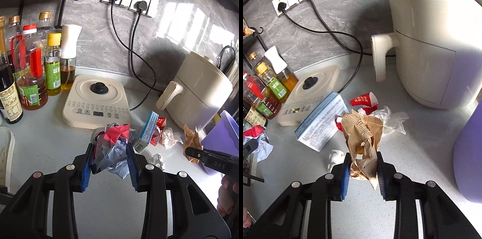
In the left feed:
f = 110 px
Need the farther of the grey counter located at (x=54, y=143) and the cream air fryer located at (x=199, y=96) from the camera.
cream air fryer
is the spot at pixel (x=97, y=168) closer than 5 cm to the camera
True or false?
False
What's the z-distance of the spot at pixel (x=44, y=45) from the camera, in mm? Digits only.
183
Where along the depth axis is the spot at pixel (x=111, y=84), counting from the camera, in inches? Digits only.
14.8
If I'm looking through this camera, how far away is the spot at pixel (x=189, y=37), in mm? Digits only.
308
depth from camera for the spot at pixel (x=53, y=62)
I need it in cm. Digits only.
22.9
